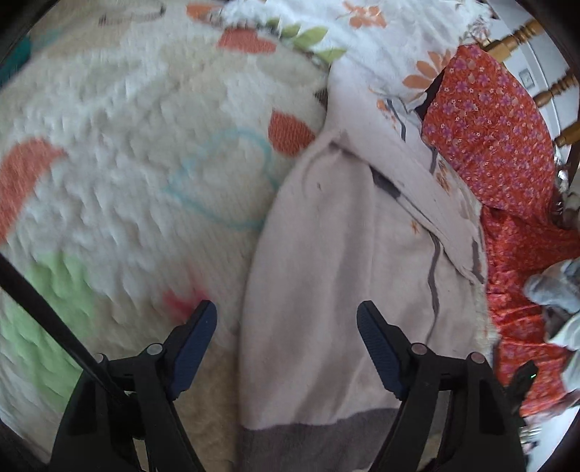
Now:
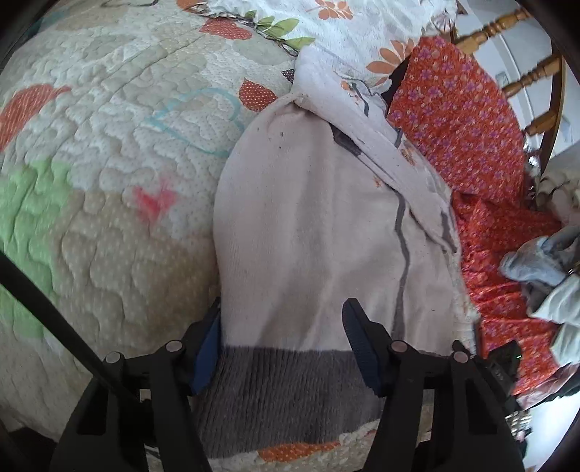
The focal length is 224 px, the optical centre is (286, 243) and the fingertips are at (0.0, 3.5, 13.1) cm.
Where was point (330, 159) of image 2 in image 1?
[370, 215]
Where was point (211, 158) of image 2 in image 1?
[243, 236]
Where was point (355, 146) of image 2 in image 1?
[395, 189]
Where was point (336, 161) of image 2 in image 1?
[375, 212]
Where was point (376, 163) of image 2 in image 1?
[414, 204]
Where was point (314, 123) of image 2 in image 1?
[353, 165]
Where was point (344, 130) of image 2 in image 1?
[385, 173]
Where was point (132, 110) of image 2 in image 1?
[145, 176]
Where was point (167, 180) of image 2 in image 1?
[197, 275]
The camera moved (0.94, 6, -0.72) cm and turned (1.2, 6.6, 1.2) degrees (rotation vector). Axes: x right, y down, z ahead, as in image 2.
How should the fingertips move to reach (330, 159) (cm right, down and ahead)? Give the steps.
In image 1: (370, 215)
Lens distortion: small
Corrected for the turn = (370, 215) rotated by (-1.2, -6.6, -1.2) degrees = (341, 219)
Disparity in y = 219 − 159 = 60 px
Pixels from centre = 219 − 243 = -24 px
Depth = (focal length × move down − pixels from centre × move ahead) ÷ disparity = (224 × 6 − (-24) × (-0.72)) ÷ 60 = (1344 − 17.28) ÷ 60 = 1326.72 ÷ 60 = 22.1 cm
Right of the camera ≈ 4.6 cm
Down from the camera ≈ -8.8 cm
From the fingertips = (right, down, depth) − fingertips = (4.6, -8.8, 22.1) − (0.0, 3.5, 13.1) = (4.6, -12.3, 9.0) cm
Between the fingers? no
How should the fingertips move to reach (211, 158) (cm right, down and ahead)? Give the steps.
In image 1: (243, 236)
Lens distortion: too large to triangulate
Depth by eye ≈ 14.5 cm
Right of the camera ≈ -5.4 cm
Down from the camera ≈ -6.0 cm
From the fingertips = (right, down, depth) − fingertips = (-5.4, -6.0, 14.5) − (0.0, 3.5, 13.1) = (-5.4, -9.5, 1.4) cm
Between the fingers? no
